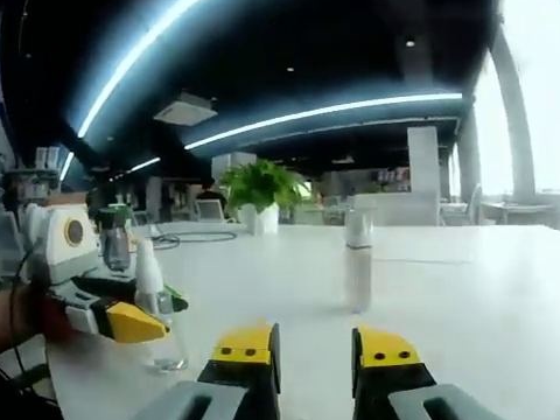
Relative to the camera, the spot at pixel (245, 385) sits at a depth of 0.060 m.
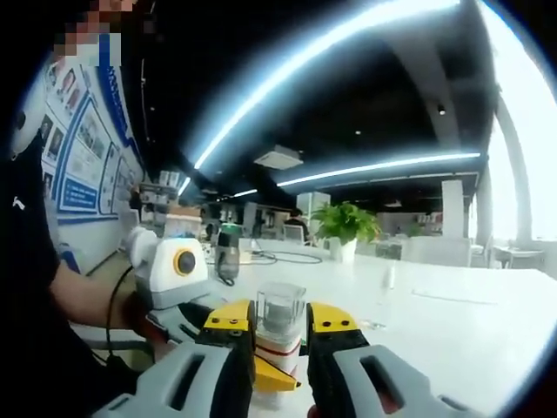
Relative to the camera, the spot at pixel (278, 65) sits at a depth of 1.713 m.
